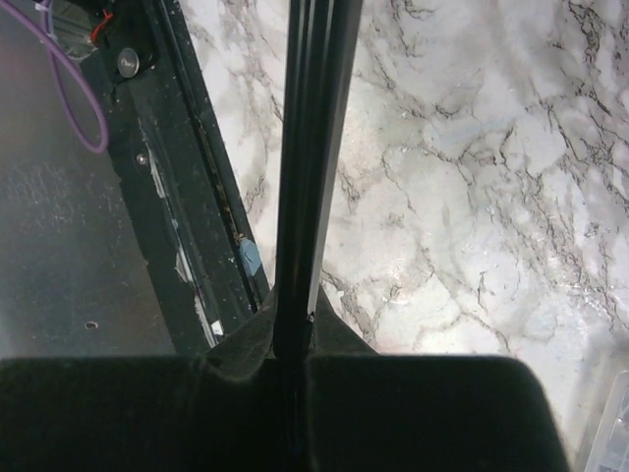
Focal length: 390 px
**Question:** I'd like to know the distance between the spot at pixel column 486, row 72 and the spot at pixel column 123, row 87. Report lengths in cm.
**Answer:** Approximately 37.2 centimeters

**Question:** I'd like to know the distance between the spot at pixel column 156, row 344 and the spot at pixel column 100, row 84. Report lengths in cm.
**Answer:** Approximately 31.2 centimeters

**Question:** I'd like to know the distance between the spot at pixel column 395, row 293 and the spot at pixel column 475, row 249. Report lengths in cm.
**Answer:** Approximately 7.7 centimeters

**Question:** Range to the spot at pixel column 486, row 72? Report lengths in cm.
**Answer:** Approximately 28.4 centimeters

